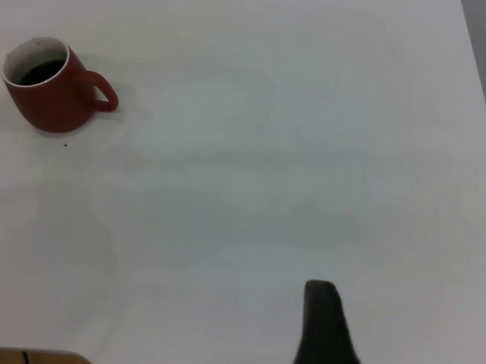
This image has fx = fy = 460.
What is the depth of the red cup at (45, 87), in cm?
52.0
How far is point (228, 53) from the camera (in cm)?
63.1
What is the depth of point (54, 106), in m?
0.54
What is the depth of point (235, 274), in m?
0.48
